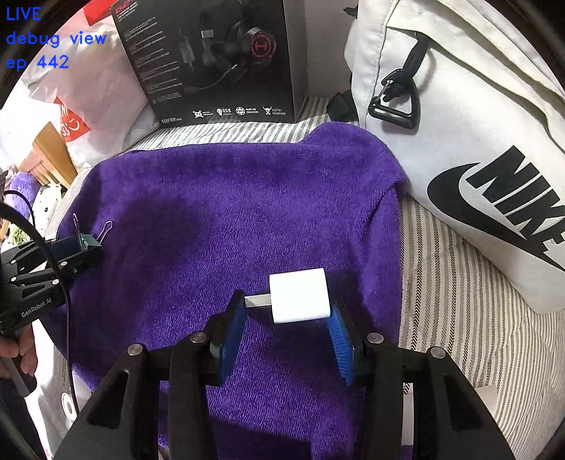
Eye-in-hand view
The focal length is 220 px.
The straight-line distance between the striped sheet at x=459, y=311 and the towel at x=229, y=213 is 19.0 centimetres.
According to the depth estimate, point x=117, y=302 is 13.6 centimetres from the camera.
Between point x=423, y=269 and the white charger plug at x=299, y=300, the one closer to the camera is the white charger plug at x=299, y=300.
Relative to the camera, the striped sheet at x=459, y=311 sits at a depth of 11.4 centimetres.
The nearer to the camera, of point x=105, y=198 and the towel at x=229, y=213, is the towel at x=229, y=213.
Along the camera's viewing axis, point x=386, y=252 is 10.8 centimetres out.
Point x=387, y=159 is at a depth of 12.2 centimetres.
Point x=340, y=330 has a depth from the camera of 8.3 centimetres.
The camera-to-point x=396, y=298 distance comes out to 9.3 centimetres.
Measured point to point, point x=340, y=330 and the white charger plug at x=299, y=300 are 2.6 centimetres apart.
